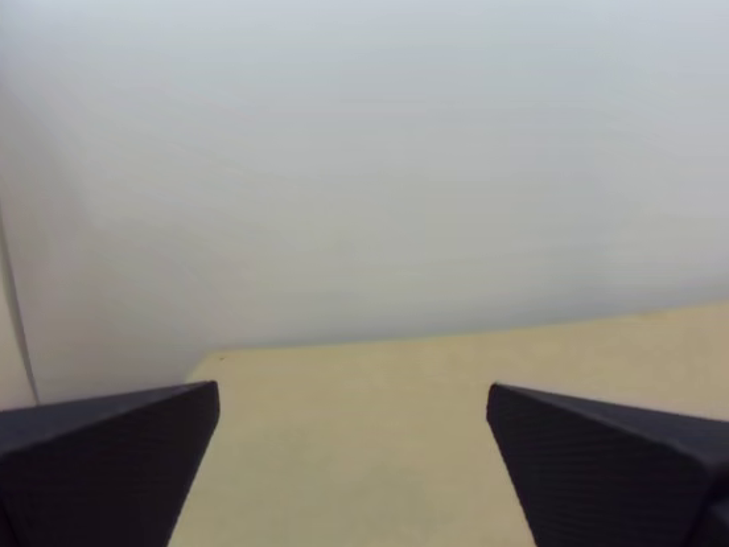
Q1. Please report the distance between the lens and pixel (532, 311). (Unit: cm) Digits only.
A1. 59

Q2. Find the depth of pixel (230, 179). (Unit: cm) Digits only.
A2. 56

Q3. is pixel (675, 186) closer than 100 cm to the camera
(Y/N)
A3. Y

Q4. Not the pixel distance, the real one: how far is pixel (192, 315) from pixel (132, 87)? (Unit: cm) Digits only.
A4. 33

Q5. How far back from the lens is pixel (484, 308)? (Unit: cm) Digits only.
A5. 59

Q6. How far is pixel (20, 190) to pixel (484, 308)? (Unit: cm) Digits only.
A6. 73

